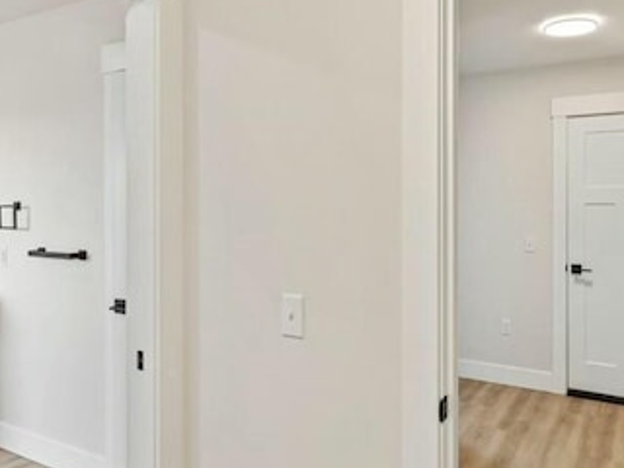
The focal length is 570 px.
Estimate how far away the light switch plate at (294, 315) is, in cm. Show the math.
Endpoints: (293, 293), (293, 338)
Real size: about 12.0 cm
Size in pixels = 338 - 293 = 45 px
Depth = focal length * real size / size in pixels = 570 * 12.0 / 45 = 152.0 cm
